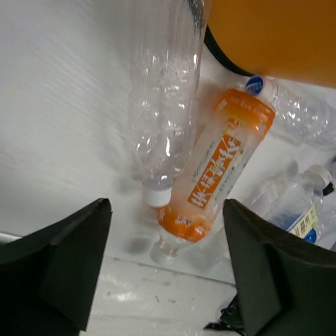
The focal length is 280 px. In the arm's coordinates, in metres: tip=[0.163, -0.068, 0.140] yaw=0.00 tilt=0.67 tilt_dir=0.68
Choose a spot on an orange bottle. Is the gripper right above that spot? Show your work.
Orange bottle: pixel (224, 168)
Going straight down, the gripper lands at: (89, 130)
Error right in the picture ≈ 0.121 m
Error up in the picture ≈ -0.050 m
Picture right, in the arm's axes = (cos(yaw), sin(yaw)) = (cos(0.00), sin(0.00)) = (1.000, 0.000)
Picture up, in the arm's axes = (-sin(yaw), cos(yaw)) = (0.000, 1.000)
Move = error right × picture right + error up × picture up = 0.121 × (1.000, 0.000) + (-0.050) × (0.000, 1.000) = (0.121, -0.050) m
Target = tip + move = (0.163, -0.068) + (0.121, -0.050) = (0.284, -0.118) m
Distance to move = √(0.121² + (-0.050)²) = 0.131 m
Lined up (within 0.02 m)? 0.131 ≥ 0.02, so no
